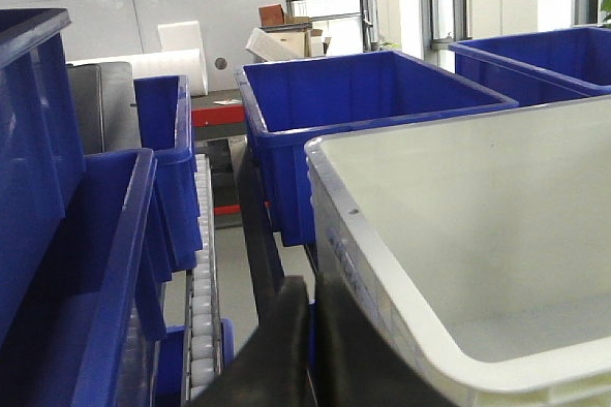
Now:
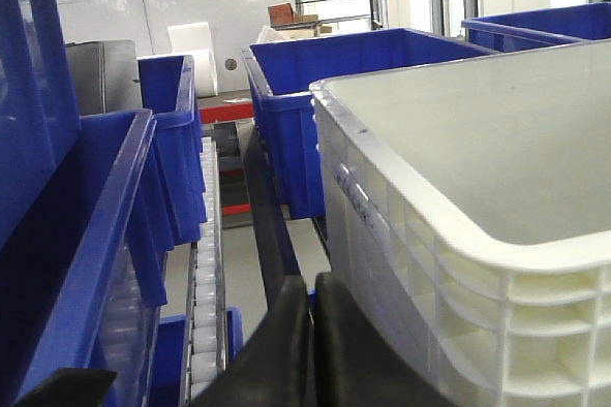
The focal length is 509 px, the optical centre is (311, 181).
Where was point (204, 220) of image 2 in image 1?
[199, 247]
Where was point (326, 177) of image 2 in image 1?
[319, 229]
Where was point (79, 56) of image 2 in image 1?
[77, 78]
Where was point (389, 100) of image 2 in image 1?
[378, 157]
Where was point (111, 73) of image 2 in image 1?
[108, 98]
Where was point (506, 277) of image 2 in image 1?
[472, 394]
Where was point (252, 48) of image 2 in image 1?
[246, 70]
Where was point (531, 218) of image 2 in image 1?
[508, 261]
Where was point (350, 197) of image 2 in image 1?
[342, 264]
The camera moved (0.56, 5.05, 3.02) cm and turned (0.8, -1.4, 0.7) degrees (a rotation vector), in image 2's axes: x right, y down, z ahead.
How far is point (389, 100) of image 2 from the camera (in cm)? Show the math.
Same point in image 1: (378, 157)
Lens distortion: small
With the camera's turn undone = (378, 157) rotated by (-0.8, 1.4, -0.7) degrees = (390, 163)
Disparity in y = 163 - 100 = 63 px
Pixels from centre = 163 - 181 = -18 px
Depth = (focal length * move down - pixels from centre * move ahead) / disparity = (509 * 5.05 - (-18) * 3.02) / 63 = (2570.45 - (-54.36)) / 63 = 2624.81 / 63 = 41.7 cm
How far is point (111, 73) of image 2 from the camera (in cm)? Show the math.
Same point in image 1: (108, 98)
Lens distortion: small
With the camera's turn undone = (108, 98) rotated by (-0.8, 1.4, -0.7) degrees = (122, 108)
Disparity in y = 108 - 73 = 35 px
Pixels from centre = 108 - 181 = -73 px
Depth = (focal length * move down - pixels from centre * move ahead) / disparity = (509 * 5.05 - (-73) * 3.02) / 35 = (2570.45 - (-220.46)) / 35 = 2790.91 / 35 = 79.7 cm
